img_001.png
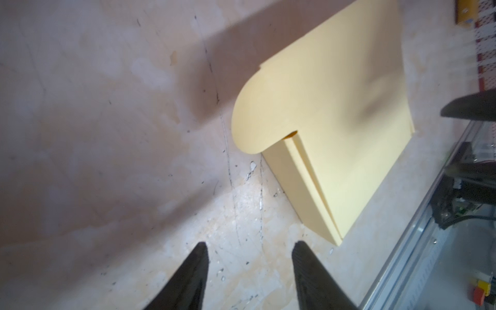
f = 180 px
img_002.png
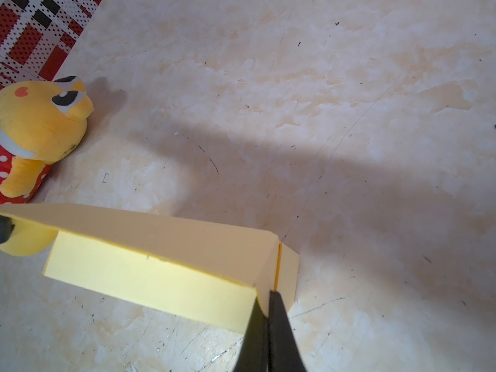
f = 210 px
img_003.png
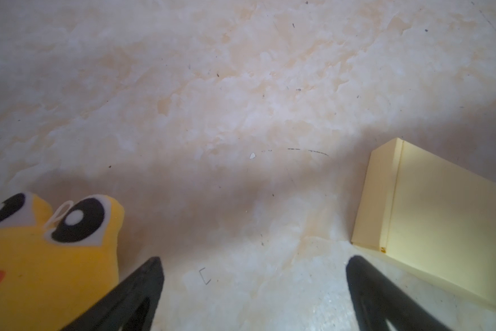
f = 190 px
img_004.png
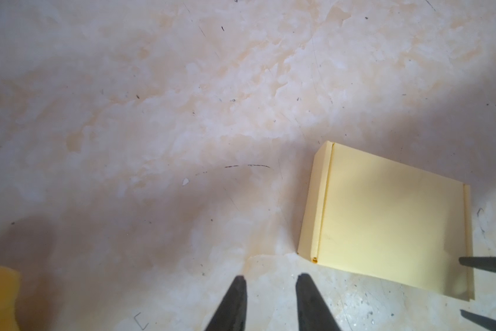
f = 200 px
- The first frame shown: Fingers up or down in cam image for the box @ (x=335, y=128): up
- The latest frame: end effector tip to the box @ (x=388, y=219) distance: 13.3 cm
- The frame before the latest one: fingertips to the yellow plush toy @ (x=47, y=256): 12.0 cm
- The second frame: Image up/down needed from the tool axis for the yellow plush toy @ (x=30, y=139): up
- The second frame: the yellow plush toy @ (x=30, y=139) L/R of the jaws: left
